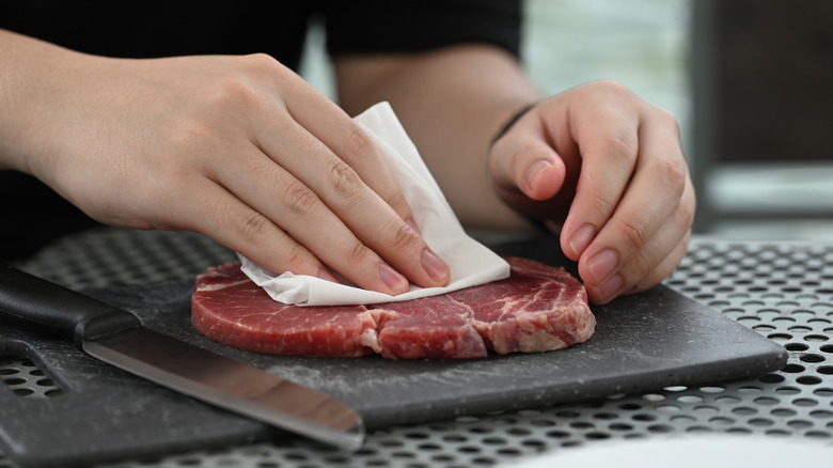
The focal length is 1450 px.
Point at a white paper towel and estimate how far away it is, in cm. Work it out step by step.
Location: (426, 218)
Edge pixels: (281, 301), (445, 201)
Apparent size = √((445 - 281)² + (301 - 201)²) = 192 px
Actual size ≈ 8.8 cm
Depth = focal length × actual size / apparent size = 1450 × 8.8 / 192 = 66.5 cm
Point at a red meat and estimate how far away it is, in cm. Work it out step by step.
Location: (401, 325)
Edge pixels: (195, 322), (593, 318)
Apparent size = √((593 - 195)² + (322 - 318)²) = 398 px
Actual size ≈ 15.8 cm
Depth = focal length × actual size / apparent size = 1450 × 15.8 / 398 = 57.6 cm
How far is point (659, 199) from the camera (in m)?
0.633
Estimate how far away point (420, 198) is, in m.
0.662
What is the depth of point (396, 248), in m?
0.616
